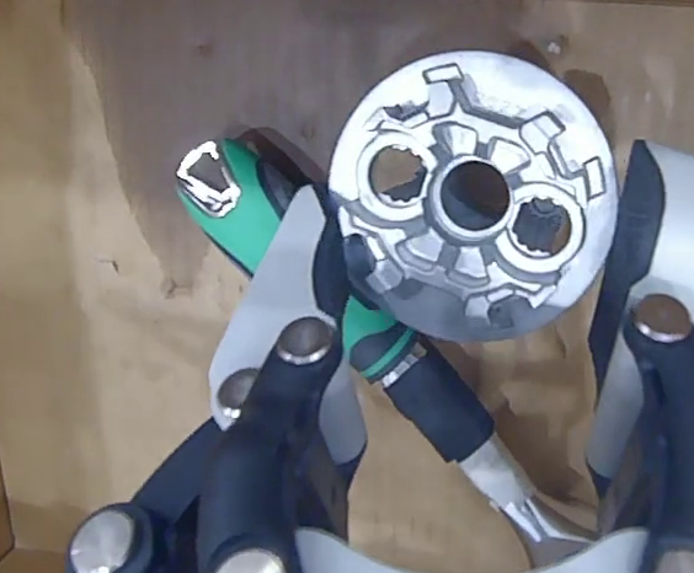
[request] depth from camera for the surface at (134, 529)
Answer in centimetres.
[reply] 8.6 centimetres.
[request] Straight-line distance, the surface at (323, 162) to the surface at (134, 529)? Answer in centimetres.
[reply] 12.0 centimetres.
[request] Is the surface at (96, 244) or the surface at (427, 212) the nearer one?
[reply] The surface at (427, 212).
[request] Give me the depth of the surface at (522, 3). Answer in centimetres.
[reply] 14.9 centimetres.
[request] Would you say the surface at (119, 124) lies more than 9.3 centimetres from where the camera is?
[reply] Yes.
